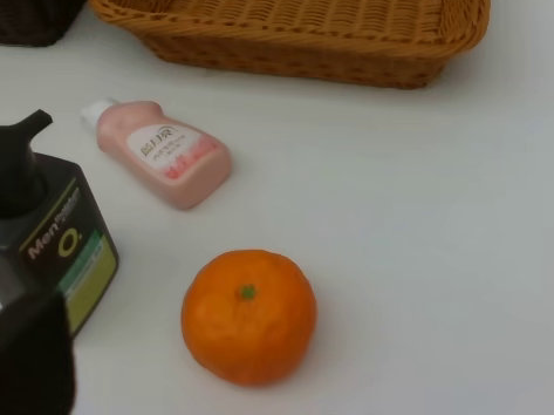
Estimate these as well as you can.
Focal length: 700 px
end effector approach distance the fruit at (250,304) - 21 centimetres
the fruit at (250,304) L/R of the gripper - Left
